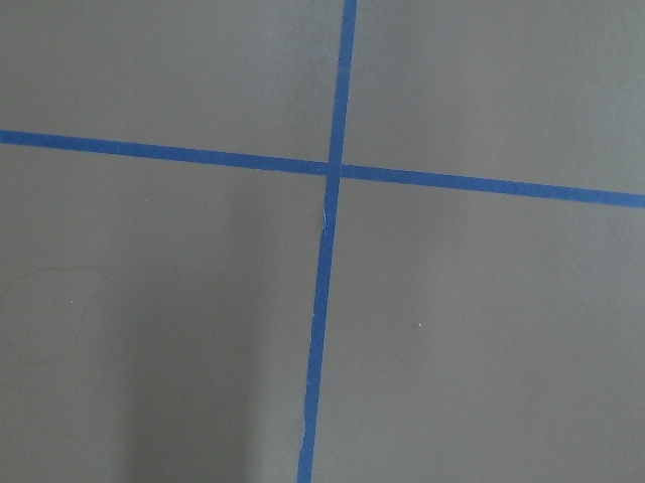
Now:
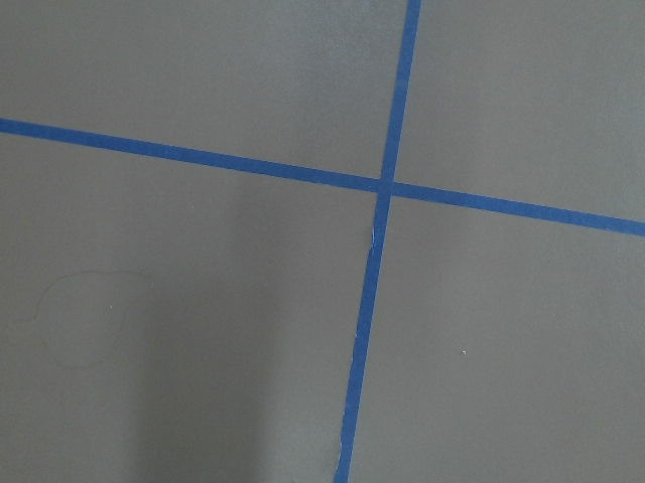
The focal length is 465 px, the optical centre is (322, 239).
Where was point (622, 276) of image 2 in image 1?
[569, 242]
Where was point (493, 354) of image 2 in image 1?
[448, 325]
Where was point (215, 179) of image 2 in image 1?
[167, 172]
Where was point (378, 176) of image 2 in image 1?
[326, 160]
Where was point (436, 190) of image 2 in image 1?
[384, 170]
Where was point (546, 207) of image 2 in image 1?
[491, 180]
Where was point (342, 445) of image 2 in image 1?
[305, 423]
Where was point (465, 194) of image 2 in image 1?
[411, 172]
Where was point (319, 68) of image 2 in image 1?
[264, 59]
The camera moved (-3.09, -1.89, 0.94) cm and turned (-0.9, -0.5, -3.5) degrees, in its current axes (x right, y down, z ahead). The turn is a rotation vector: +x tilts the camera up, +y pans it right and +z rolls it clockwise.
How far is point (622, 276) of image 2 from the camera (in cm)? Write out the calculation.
Same point in image 1: (569, 242)
Lens distortion: small
Without the rotation = (569, 242) rotated by (0.9, 0.5, 3.5) degrees = (574, 250)
Shift in x = 574 - 622 = -48 px
Pixels from centre = 574 - 322 = 252 px
Depth = (focal length * move right - pixels from centre * move ahead) / shift = (465 * (-3.09) - 252 * 0.94) / (-48) = (-1436.85 - 236.88) / (-48) = -1673.73 / (-48) = 34.9 cm
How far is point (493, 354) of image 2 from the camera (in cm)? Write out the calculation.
Same point in image 1: (448, 325)
Lens distortion: small
Without the rotation = (448, 325) rotated by (0.9, 0.5, 3.5) degrees = (447, 325)
Shift in x = 447 - 493 = -46 px
Pixels from centre = 447 - 322 = 125 px
Depth = (focal length * move right - pixels from centre * move ahead) / shift = (465 * (-3.09) - 125 * 0.94) / (-46) = (-1436.85 - 117.5) / (-46) = -1554.35 / (-46) = 33.8 cm
